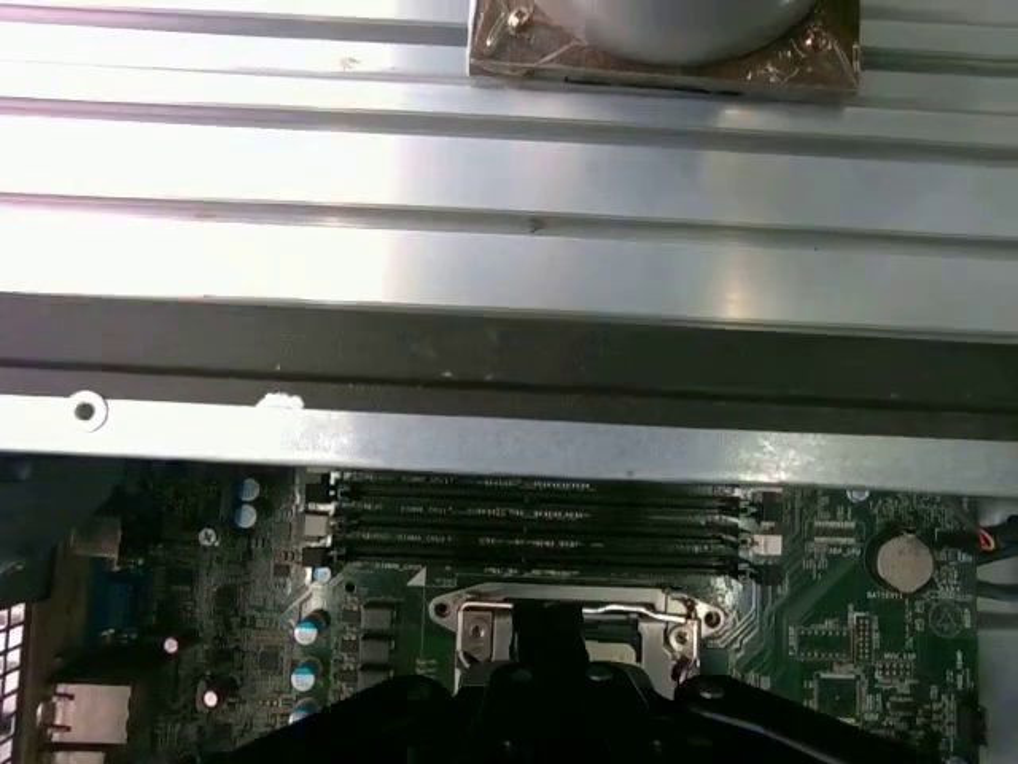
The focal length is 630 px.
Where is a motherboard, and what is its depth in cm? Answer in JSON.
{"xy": [263, 592], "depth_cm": 21.6}
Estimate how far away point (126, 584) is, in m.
0.210
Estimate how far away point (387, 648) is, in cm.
21.1
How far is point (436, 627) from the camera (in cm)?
21.6
